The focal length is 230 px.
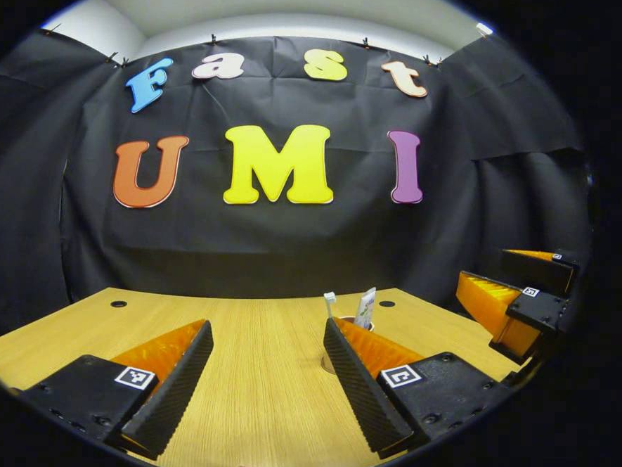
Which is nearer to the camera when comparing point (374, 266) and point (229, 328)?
point (229, 328)

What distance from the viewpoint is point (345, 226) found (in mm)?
628

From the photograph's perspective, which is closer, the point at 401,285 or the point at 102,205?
the point at 102,205

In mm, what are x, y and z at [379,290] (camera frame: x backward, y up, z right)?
(-709, -214, 234)

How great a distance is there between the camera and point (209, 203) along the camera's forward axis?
20.98 inches

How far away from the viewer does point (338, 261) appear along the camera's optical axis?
0.637 m

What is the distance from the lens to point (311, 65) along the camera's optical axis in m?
0.542

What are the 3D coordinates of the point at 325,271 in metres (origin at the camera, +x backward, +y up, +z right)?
(-0.632, -0.121, 0.042)

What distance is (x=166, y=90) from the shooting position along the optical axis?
459mm

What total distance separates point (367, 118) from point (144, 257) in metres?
0.811

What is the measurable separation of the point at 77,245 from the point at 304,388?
672 mm

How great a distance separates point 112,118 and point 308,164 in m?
0.646

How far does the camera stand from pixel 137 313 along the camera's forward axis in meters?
0.399

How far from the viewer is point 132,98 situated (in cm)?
42.1

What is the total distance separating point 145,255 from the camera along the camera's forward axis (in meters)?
0.480

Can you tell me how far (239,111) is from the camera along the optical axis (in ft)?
1.715

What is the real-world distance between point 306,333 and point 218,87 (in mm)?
793

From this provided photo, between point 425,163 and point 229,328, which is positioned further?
point 425,163

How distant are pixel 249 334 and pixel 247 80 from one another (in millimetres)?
774

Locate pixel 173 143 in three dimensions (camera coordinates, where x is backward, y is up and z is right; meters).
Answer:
(-0.493, 0.289, -0.371)

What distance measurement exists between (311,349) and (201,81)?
866 millimetres
